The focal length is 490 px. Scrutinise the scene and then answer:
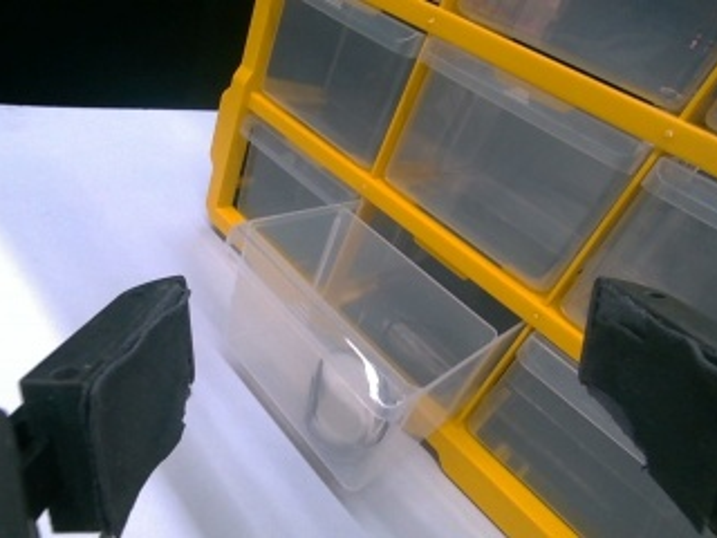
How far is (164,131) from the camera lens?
0.512 metres

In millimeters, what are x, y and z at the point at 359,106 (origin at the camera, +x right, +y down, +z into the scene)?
(1, -96, 287)

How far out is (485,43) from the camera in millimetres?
230

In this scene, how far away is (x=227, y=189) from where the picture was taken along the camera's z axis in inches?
15.02

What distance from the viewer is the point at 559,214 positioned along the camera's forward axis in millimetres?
227

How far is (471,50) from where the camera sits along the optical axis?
0.765 ft

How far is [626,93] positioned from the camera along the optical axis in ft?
0.670

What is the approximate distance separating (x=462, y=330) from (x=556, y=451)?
0.078 metres

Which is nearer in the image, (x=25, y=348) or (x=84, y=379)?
(x=84, y=379)

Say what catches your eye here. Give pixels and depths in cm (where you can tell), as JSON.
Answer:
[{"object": "open drawer", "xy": [364, 326]}, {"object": "organizer", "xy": [543, 169], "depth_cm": 22.7}]

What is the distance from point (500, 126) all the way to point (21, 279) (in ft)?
0.945

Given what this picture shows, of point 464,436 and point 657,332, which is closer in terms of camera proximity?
point 657,332

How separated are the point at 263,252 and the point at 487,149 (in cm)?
12.1

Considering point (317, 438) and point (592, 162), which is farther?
point (317, 438)

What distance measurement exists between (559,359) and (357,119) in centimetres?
17.3

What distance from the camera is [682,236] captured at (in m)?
0.196

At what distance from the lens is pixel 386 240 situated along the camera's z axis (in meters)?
0.295

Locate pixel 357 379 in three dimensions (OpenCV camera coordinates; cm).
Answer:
(-0.1, 4.3, 18.8)
